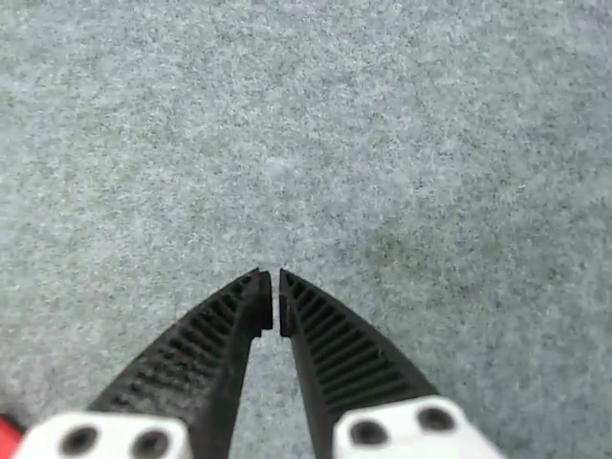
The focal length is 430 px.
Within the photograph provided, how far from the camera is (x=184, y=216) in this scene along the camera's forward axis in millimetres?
180

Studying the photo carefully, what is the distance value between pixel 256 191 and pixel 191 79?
6.1 cm

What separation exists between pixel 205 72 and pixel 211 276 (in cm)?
9.1

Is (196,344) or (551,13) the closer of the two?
(196,344)

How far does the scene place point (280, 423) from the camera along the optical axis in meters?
0.158

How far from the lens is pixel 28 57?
8.23 inches

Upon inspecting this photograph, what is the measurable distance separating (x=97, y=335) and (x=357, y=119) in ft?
0.448

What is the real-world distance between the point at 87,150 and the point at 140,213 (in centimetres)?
4.0

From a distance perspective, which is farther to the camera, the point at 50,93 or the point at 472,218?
the point at 50,93

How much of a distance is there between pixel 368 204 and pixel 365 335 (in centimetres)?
7.7

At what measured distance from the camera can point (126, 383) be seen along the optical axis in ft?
0.291

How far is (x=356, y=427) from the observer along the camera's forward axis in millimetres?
76

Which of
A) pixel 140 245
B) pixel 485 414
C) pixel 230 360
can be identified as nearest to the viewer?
pixel 230 360

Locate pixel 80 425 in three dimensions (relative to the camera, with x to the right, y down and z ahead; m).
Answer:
(-0.038, 0.035, 0.075)

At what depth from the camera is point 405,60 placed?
0.593 feet

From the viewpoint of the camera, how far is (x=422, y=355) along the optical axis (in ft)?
0.513

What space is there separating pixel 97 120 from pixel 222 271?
9.2 cm

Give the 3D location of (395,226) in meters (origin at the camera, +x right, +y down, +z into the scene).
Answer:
(0.037, 0.001, 0.168)

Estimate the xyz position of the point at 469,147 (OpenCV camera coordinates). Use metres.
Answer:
(0.065, -0.029, 0.169)

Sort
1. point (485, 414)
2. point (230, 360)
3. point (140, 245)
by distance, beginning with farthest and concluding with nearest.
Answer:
point (140, 245) > point (485, 414) > point (230, 360)

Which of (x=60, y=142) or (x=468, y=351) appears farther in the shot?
(x=60, y=142)

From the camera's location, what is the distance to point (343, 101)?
0.593 ft

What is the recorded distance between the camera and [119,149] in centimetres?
19.1
